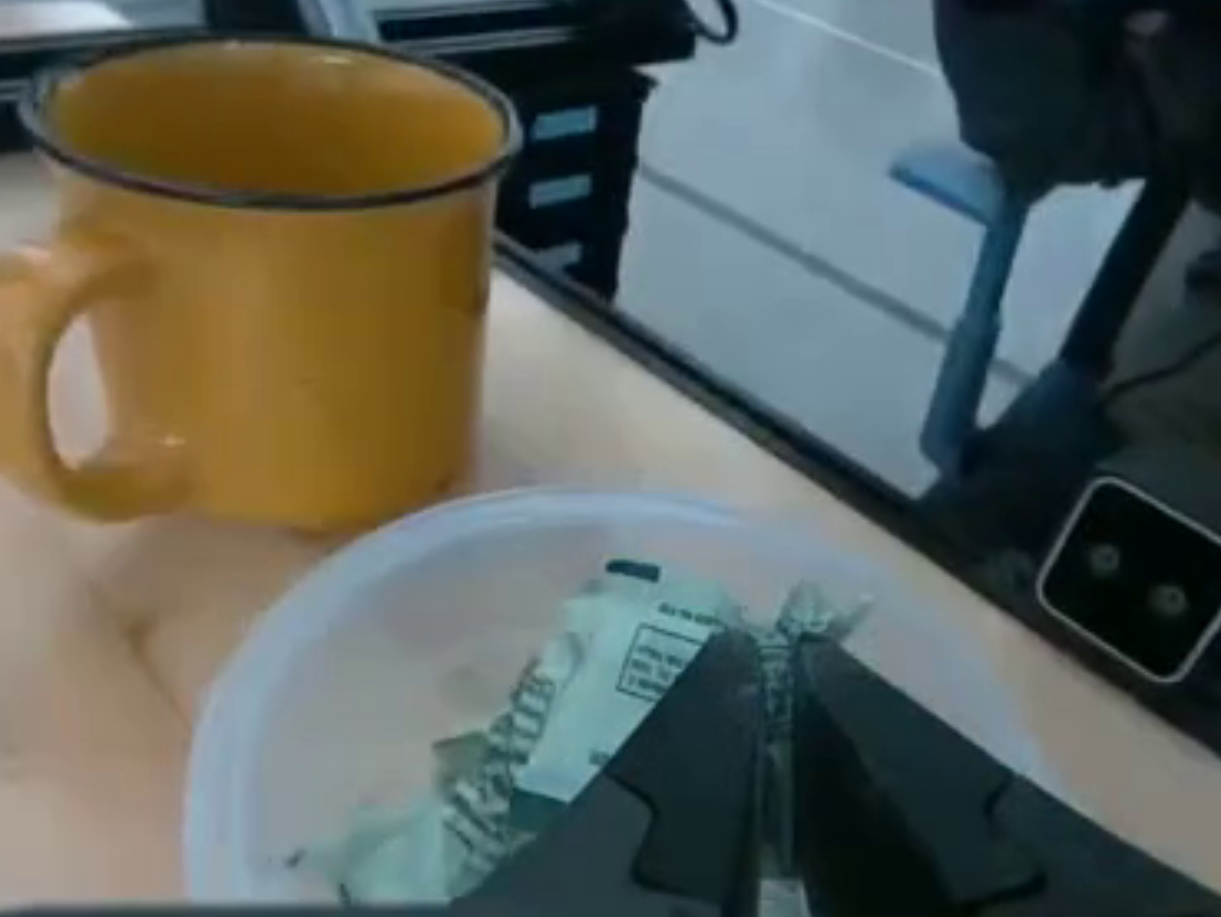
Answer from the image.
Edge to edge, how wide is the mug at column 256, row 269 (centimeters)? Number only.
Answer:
10.4
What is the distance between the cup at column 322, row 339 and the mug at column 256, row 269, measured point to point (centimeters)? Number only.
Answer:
2.2
